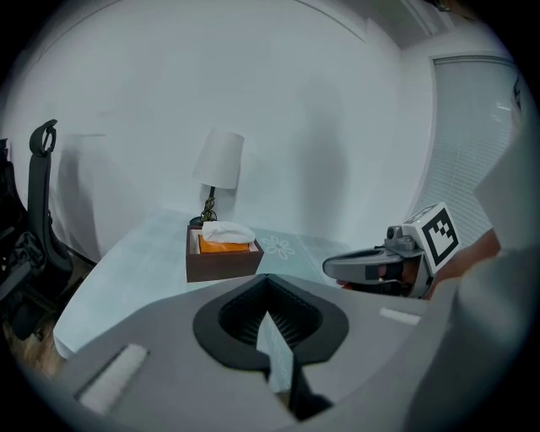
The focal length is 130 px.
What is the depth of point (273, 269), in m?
0.426
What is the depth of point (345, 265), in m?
0.144
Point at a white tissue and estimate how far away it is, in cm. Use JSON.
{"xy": [218, 231], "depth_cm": 30.9}
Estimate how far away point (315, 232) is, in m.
0.767
